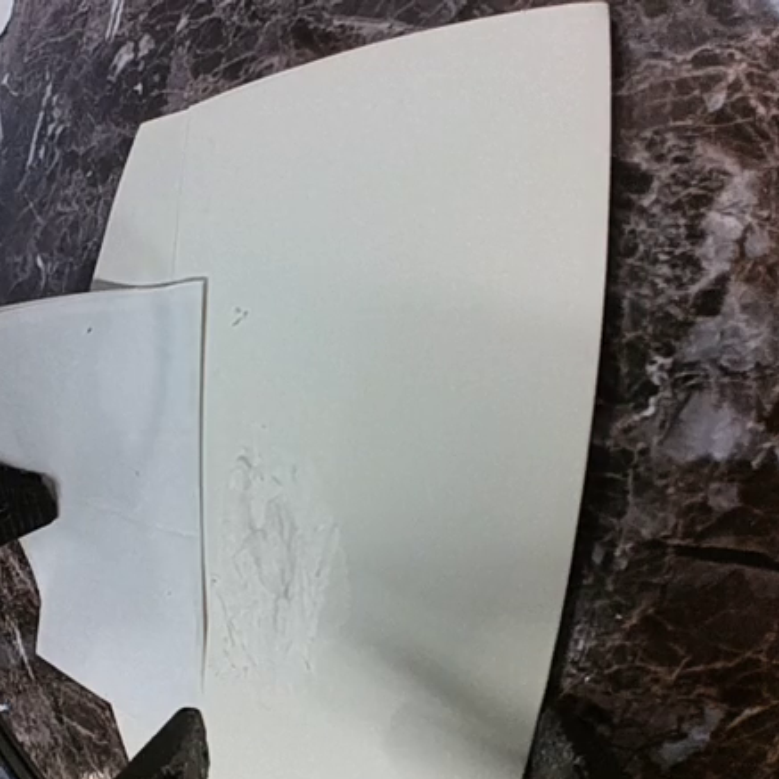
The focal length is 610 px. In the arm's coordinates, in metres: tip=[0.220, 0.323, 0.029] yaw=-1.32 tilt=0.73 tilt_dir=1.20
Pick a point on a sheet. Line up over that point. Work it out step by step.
Sheet: pixel (387, 209)
Going straight down, the gripper lands at: (427, 699)
Offset right in the image ≈ -0.007 m
Offset up in the image ≈ 0.092 m
Image right, in the arm's axes = (cos(yaw), sin(yaw)) = (cos(-1.32), sin(-1.32)) = (0.248, -0.969)
Image up, in the arm's axes = (-sin(yaw), cos(yaw)) = (0.969, 0.248)
Move = offset right · image right + offset up · image up = -0.007 · (0.248, -0.969) + 0.092 · (0.969, 0.248) = (0.087, 0.030) m
Target = tip + move = (0.220, 0.323) + (0.087, 0.030) = (0.307, 0.353) m
Length of the move = √(0.087² + 0.030²) = 0.092 m
Lined up to begin with (within 0.02 m)? 0.092 ≥ 0.02, so no
